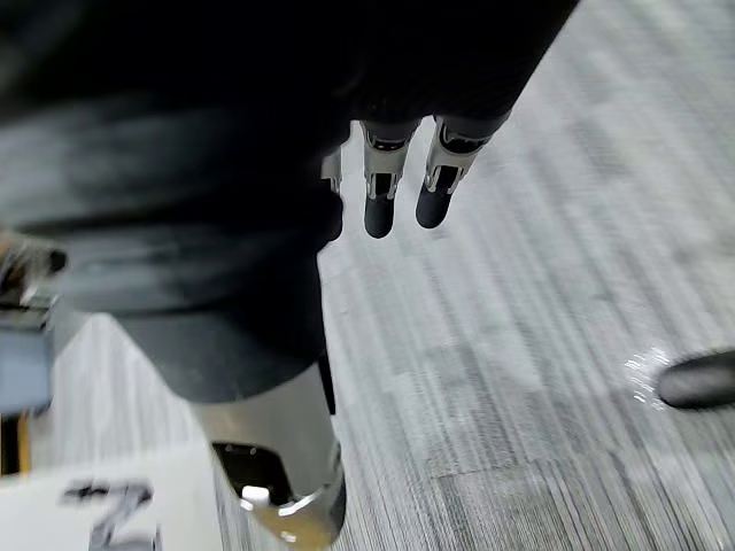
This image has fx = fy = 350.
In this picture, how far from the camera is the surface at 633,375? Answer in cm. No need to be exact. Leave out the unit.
50

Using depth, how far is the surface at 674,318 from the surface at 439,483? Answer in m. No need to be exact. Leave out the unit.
0.45

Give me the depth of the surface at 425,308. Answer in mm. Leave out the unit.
678

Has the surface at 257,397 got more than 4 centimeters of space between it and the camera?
Yes.

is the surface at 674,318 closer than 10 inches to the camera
No.

